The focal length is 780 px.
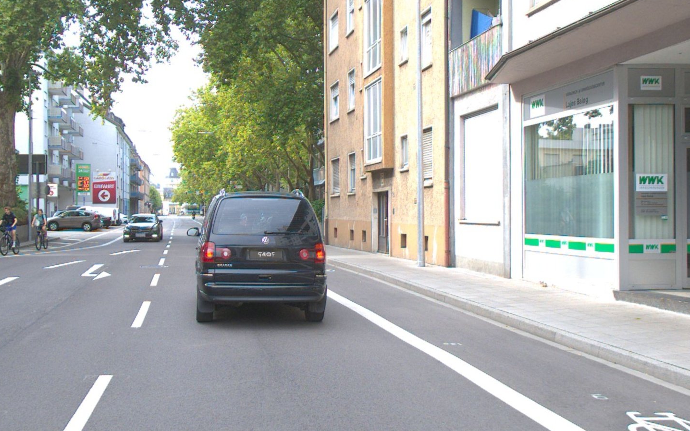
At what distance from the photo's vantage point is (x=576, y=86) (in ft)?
43.0

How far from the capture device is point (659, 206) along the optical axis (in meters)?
11.9

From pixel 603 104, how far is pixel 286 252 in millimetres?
5883

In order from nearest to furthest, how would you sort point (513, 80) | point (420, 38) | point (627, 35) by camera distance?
point (627, 35) → point (513, 80) → point (420, 38)

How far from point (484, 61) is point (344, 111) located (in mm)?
14073

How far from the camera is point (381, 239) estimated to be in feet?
84.9

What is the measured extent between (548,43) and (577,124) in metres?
4.21

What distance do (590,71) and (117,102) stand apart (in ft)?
147

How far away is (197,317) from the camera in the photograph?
35.9 ft

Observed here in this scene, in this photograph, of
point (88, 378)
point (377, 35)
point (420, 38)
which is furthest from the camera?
point (377, 35)

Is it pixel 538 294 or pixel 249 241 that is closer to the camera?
pixel 249 241

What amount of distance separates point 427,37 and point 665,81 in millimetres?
9968

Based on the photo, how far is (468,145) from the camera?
18283mm

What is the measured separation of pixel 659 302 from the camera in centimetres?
1092

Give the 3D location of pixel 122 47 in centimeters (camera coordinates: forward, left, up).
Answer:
(5018, 1457, 1051)

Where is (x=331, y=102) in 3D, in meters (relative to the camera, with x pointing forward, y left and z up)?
(32.93, 0.57, 4.59)

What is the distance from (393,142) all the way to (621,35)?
12461mm

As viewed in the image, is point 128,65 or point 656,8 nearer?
point 656,8

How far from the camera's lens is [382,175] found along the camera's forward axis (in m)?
25.1

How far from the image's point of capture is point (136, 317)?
10840 millimetres

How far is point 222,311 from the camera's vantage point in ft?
33.2

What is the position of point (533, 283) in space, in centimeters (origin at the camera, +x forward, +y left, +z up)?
(1434, -343, -118)

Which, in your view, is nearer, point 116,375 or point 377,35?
point 116,375
